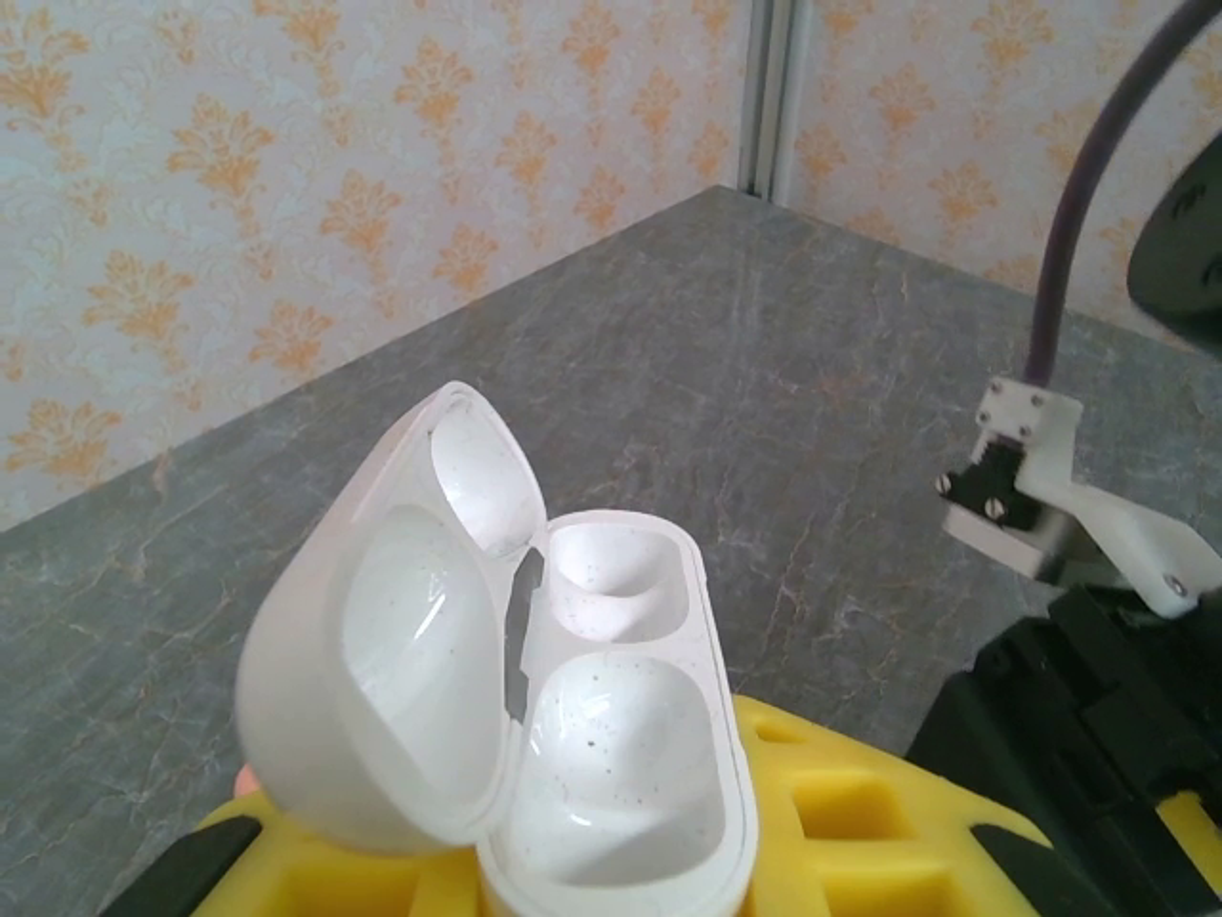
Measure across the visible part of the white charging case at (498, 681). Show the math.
Real size ≈ 4.4 cm
Edge pixels: (301, 548), (754, 853)
Size in the image = √((754 - 301)² + (853 - 548)²) = 546 px
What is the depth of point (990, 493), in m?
0.218
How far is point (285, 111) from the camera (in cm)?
42.9
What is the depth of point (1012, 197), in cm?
60.7
